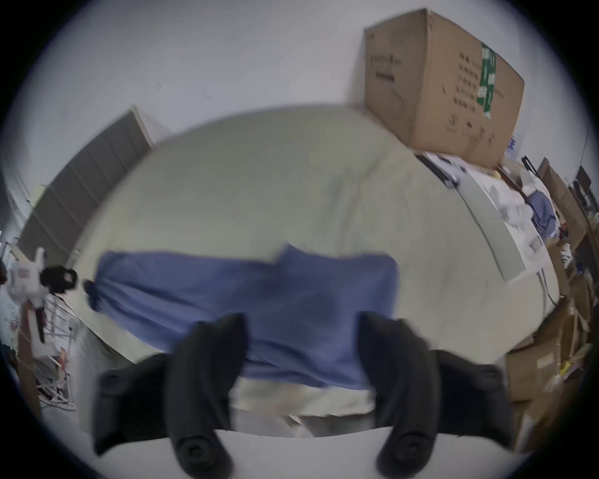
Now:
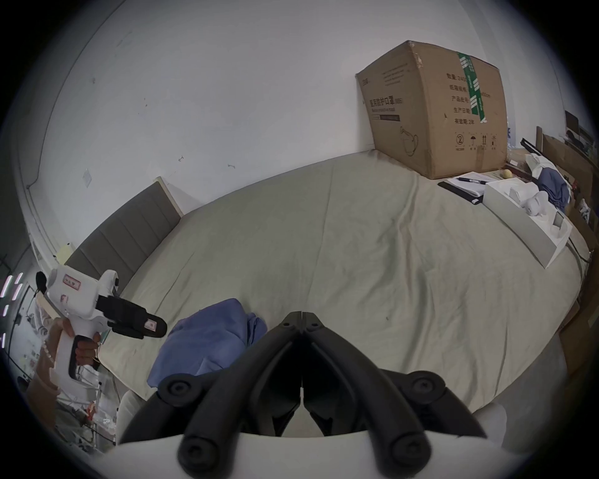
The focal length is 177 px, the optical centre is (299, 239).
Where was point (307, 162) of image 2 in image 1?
[287, 103]
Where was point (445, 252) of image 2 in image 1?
[393, 220]
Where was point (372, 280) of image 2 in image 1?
[302, 228]
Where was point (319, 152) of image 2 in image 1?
[302, 95]
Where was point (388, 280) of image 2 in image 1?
[319, 232]
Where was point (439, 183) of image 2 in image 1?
[416, 155]
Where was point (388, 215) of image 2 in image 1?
[346, 168]
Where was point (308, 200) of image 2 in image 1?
[271, 139]
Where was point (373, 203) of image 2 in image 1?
[335, 153]
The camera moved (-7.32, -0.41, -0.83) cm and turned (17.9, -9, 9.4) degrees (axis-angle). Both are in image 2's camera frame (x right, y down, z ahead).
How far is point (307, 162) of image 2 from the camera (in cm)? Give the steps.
Same point in image 1: (287, 103)
Lens distortion: too large to triangulate
Estimated depth ≈ 104.8 cm
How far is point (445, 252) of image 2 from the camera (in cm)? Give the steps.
Same point in image 1: (393, 220)
Lens distortion: too large to triangulate
Estimated depth ≈ 27.4 cm
